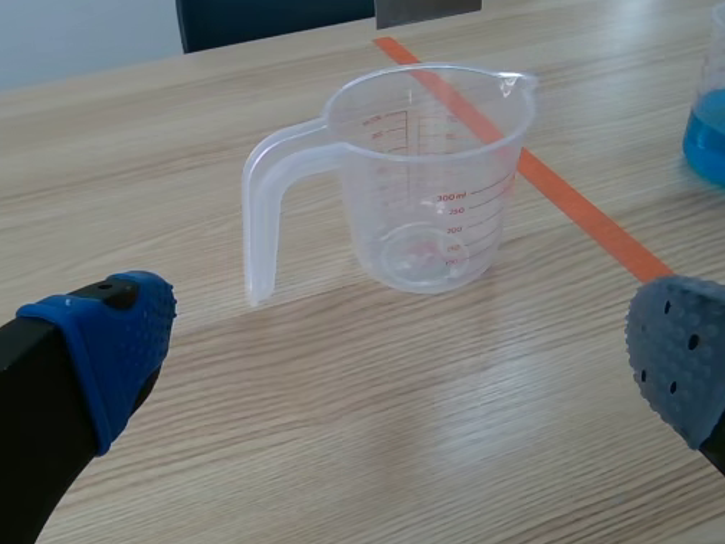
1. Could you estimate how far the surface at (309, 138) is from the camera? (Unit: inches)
9.9 inches.
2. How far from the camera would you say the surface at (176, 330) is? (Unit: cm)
28.3 centimeters.
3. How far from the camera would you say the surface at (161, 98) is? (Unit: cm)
50.2 centimeters.
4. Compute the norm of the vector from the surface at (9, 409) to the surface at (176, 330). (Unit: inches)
8.7 inches.
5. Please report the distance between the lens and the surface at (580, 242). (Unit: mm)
316 millimeters.
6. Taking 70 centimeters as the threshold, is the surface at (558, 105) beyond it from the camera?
No.
